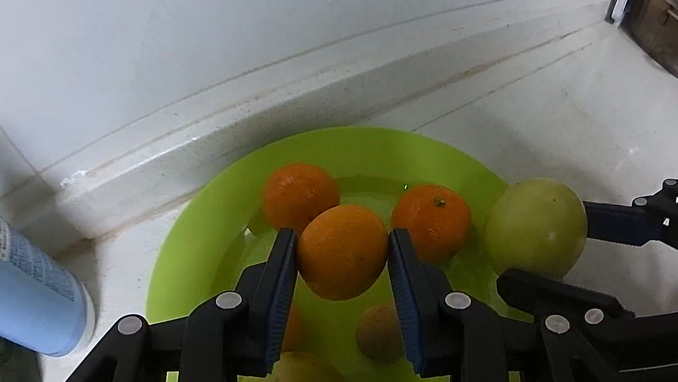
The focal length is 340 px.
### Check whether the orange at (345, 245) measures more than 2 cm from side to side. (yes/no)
yes

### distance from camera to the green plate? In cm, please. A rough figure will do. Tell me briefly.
It's 21 cm away.

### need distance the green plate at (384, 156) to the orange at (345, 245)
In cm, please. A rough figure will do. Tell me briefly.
Close to 11 cm.

